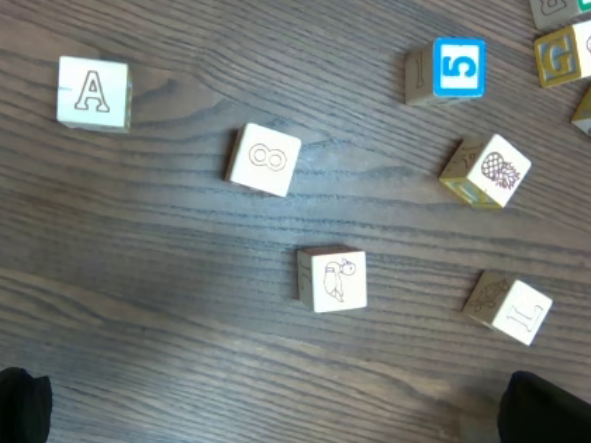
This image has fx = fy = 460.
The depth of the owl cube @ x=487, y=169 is 25 centimetres.
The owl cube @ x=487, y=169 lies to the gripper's right.
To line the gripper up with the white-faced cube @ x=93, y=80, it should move 8 centimetres to the left and 4 centimetres up.
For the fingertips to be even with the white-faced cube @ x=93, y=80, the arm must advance 15 centimetres.
